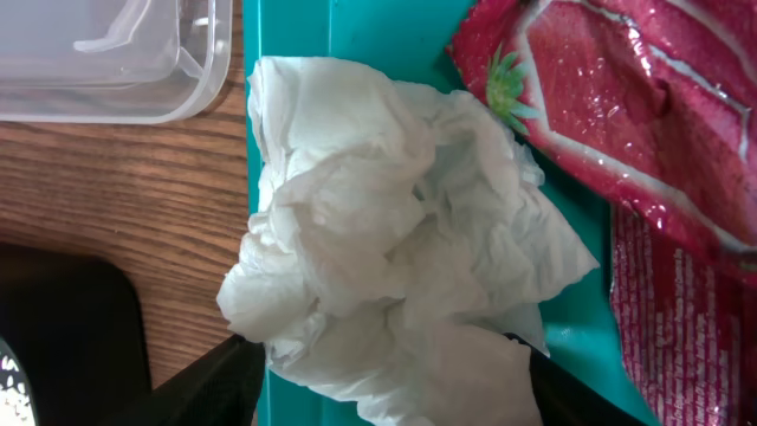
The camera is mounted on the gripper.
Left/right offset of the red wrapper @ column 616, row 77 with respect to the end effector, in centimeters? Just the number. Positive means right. 4
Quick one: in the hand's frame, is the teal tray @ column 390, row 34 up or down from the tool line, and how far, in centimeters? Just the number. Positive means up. 7
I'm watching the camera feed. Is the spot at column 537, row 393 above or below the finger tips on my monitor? below
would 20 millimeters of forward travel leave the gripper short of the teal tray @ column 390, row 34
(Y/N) Y
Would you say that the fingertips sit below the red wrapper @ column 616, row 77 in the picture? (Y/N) Y
